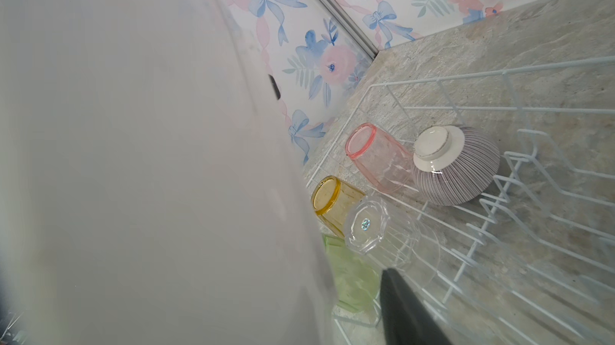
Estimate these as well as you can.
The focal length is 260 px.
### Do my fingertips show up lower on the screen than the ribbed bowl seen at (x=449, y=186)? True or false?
true

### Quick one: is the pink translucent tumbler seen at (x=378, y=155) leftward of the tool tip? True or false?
false

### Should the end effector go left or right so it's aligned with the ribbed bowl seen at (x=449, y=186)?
right

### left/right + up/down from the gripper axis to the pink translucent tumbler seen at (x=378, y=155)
right: 97 millimetres, then down: 112 millimetres

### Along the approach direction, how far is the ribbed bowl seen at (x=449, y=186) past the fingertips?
roughly 182 millimetres

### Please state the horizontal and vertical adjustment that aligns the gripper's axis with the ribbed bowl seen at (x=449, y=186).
right: 160 millimetres, then down: 99 millimetres

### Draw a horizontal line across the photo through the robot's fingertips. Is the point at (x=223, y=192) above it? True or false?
true

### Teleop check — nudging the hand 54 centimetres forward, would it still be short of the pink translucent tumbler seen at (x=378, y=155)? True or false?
false

